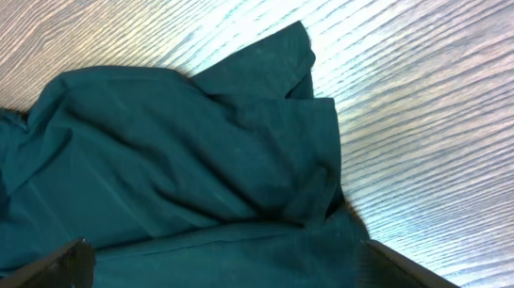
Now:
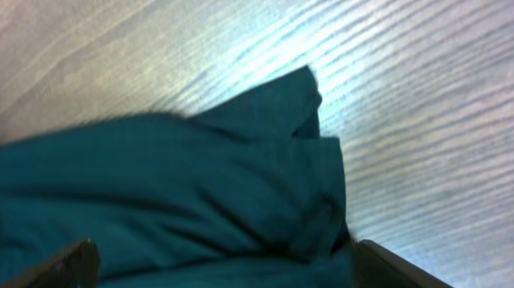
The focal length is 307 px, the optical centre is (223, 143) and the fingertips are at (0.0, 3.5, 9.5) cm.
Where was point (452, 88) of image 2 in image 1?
[451, 40]
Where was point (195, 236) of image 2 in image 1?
[189, 204]
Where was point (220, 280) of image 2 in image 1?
[214, 247]
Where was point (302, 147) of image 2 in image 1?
[296, 108]
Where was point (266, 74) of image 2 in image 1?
[256, 33]
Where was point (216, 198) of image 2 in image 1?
[209, 165]
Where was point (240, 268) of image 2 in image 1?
[233, 234]
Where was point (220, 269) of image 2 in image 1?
[213, 236]
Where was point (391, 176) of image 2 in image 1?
[386, 136]
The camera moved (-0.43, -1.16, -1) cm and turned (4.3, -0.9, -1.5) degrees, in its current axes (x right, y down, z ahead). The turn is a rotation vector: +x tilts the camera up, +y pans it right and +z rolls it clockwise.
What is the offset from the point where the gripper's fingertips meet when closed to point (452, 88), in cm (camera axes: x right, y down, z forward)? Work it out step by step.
Same point in image 1: (451, 40)
Lens distortion: small
With the camera's turn undone = (451, 40) rotated by (-4.3, 0.9, 1.5) degrees = (456, 70)
Disparity in y = 70 - 88 = -18 px
Pixels from centre = 70 - 143 = -73 px
Depth = (focal length · move down - pixels from centre · move ahead) / disparity = (307 · (-1.16) - (-73) · (-1)) / (-18) = (-356.12 - 73) / (-18) = -429.12 / (-18) = 23.8 cm
Right of the camera ≈ 18.0 cm
Down from the camera ≈ -4.4 cm
From the fingertips = (right, down, depth) - fingertips = (18.0, -4.4, 23.8) - (0.0, 3.5, 9.5) = (18.0, -7.9, 14.3) cm
If I closed now, would that point be between the fingertips? no
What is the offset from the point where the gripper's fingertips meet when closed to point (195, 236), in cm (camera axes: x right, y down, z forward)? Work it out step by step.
Same point in image 1: (189, 204)
Lens distortion: small
With the camera's turn undone = (189, 204) rotated by (-4.3, 0.9, 1.5) degrees = (191, 227)
Disparity in y = 227 - 236 = -9 px, too small to triangulate
Depth by eye ≈ 31.1 cm
Right of the camera = (x - centre x) · depth / focal length = (195 - 223) · 31.1 / 307 = -2.8 cm
Down from the camera = (y - centre y) · depth / focal length = (236 - 143) · 31.1 / 307 = 9.4 cm
From the fingertips = (right, down, depth) - fingertips = (-2.8, 9.4, 31.1) - (0.0, 3.5, 9.5) = (-2.8, 5.9, 21.6) cm
If I closed now, would that point be between the fingertips? no
